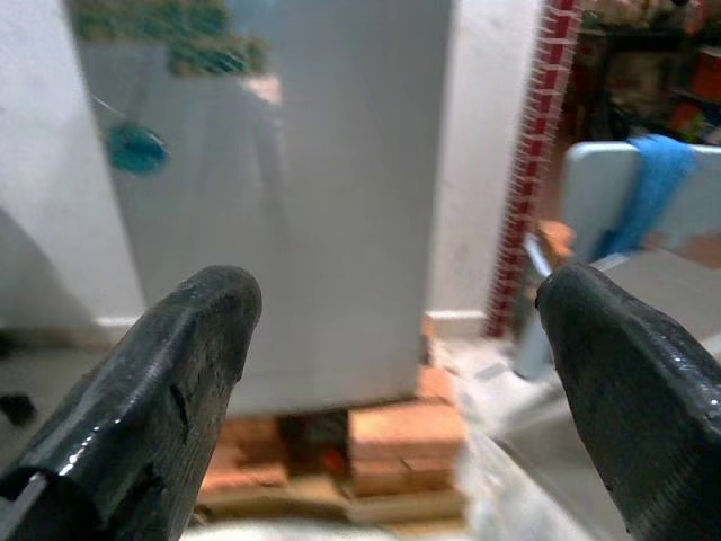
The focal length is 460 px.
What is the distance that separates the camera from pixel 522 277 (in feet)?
3.913

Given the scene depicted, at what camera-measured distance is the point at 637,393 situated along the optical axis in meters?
0.069

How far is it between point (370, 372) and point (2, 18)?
3.209 ft

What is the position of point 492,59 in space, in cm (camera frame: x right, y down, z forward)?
(27.9, -43.9, 94.5)

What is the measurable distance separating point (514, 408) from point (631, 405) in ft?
3.645

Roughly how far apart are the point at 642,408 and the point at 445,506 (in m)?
0.891

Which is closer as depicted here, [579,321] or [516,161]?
[579,321]

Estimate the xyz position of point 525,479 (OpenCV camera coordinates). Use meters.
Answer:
(0.340, 0.434, 0.926)

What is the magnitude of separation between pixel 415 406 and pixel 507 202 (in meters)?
0.545

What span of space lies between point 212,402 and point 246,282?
2.7 cm

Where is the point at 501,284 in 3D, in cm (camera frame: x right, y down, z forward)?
(37.6, 4.4, 120.0)

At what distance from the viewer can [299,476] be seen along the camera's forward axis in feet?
3.015

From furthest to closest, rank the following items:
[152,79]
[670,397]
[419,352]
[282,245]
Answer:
[419,352] > [282,245] > [152,79] > [670,397]

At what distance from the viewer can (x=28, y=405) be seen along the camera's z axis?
1016 mm

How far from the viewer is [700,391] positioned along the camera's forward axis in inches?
2.35

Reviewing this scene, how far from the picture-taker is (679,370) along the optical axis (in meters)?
0.063

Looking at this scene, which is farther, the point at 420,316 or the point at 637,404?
the point at 420,316

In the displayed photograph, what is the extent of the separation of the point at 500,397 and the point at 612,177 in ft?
1.856

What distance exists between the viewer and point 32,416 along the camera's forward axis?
1024 mm

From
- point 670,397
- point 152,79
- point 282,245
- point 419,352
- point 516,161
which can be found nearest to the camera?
point 670,397

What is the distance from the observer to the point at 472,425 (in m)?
1.038

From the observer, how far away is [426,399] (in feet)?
2.866

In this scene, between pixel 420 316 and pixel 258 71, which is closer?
pixel 258 71
